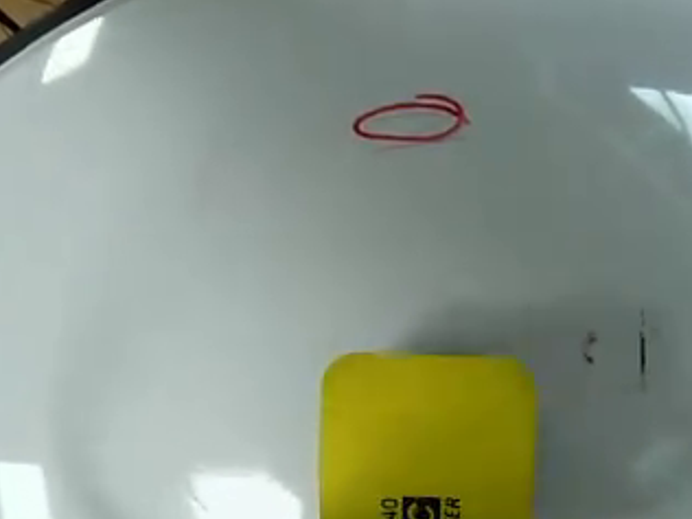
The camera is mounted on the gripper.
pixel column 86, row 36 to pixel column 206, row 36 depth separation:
3.5 cm
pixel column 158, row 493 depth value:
14.4 cm
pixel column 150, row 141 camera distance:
18.9 cm
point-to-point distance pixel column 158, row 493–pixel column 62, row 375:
6.9 cm
